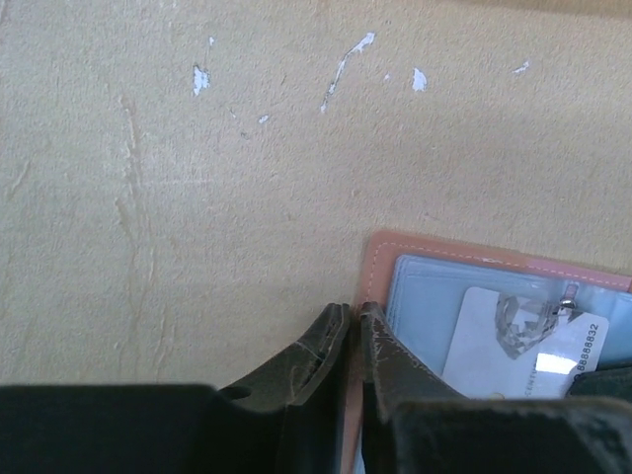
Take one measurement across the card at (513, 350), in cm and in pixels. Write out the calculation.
Physical size ~ 5.4 cm
Endpoints: (452, 335), (592, 370)
Apparent size = sqrt((592 - 452)**2 + (370 - 335)**2) = 144 px
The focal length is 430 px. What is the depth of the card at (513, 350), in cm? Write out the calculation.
Depth = focal length * physical size / apparent size = 430 * 5.4 / 144 = 16.1 cm
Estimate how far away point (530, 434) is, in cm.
3.1
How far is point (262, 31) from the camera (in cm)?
13.4
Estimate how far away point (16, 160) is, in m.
0.131
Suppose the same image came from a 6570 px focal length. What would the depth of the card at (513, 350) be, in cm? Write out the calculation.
Depth = focal length * physical size / apparent size = 6570 * 5.4 / 144 = 246.4 cm
